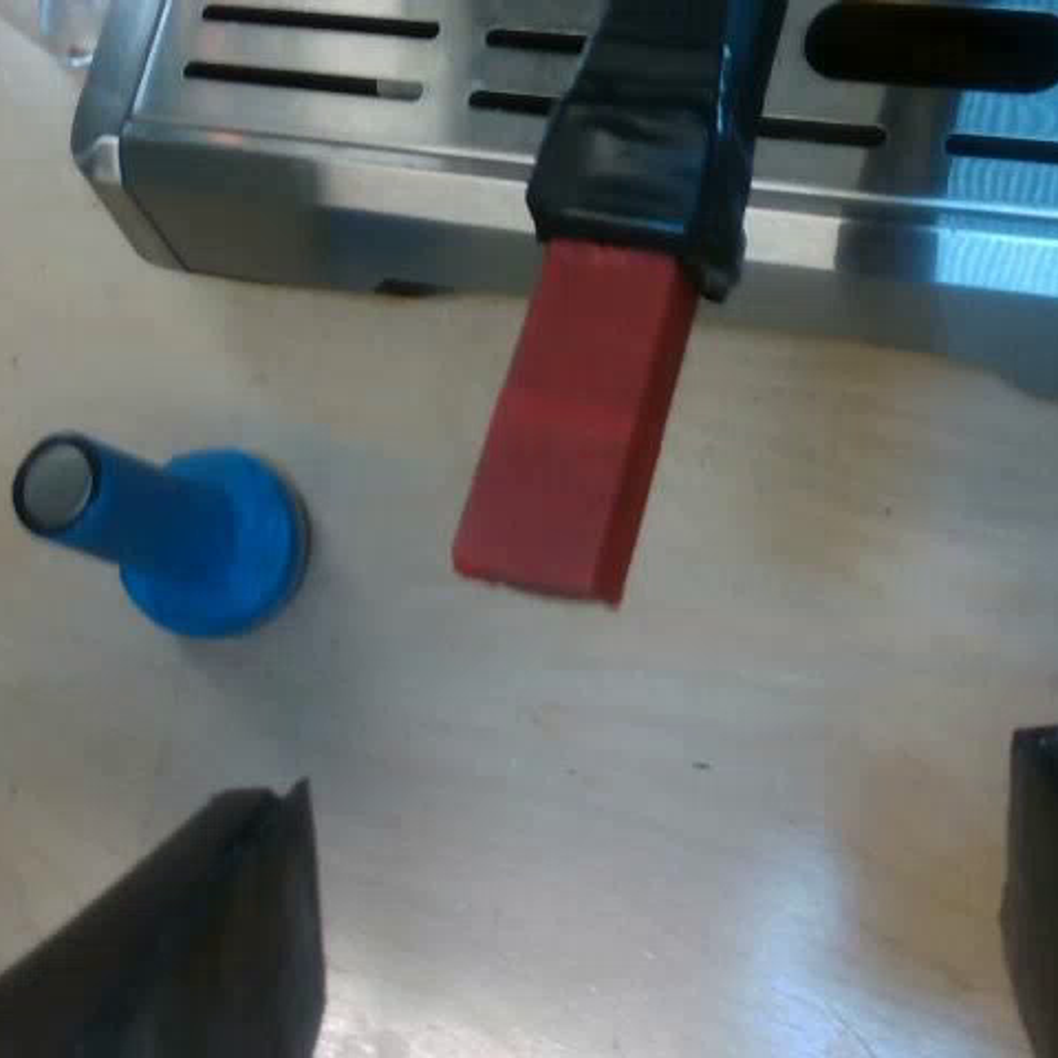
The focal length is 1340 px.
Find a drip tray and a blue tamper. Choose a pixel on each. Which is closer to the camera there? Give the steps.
Drip tray: pixel (1010, 221), depth ~ 27.7 cm
Blue tamper: pixel (184, 530), depth ~ 33.6 cm
Depths: 27.7 < 33.6
Answer: drip tray
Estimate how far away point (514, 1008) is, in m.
0.327
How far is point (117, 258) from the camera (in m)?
0.408
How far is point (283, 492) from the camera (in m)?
0.362
